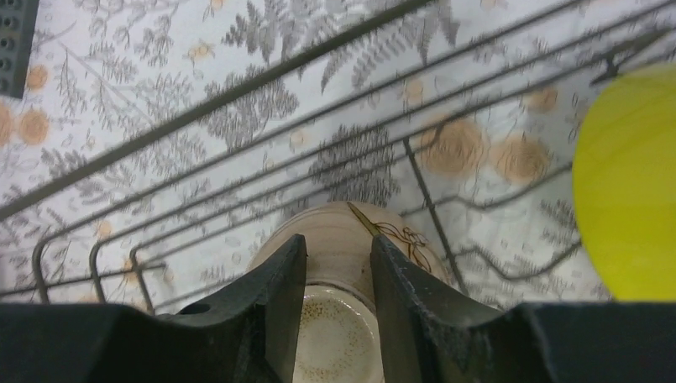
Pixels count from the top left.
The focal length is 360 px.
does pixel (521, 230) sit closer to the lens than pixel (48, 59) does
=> yes
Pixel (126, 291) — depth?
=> 266 mm
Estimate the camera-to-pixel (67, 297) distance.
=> 277 mm
